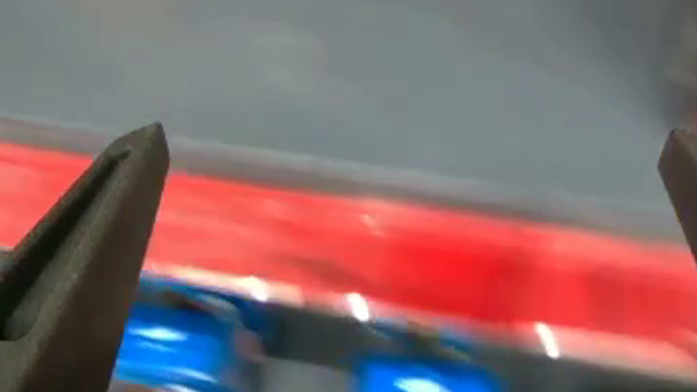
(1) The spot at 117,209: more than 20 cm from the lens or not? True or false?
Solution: false
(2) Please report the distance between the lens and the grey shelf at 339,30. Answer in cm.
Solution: 24.1 cm
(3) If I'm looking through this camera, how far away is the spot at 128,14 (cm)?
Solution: 24.9 cm
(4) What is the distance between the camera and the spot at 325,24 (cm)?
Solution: 24.3 cm
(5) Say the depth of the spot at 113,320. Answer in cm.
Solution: 10.1 cm
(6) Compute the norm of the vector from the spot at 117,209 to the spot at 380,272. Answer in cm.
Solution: 11.9 cm
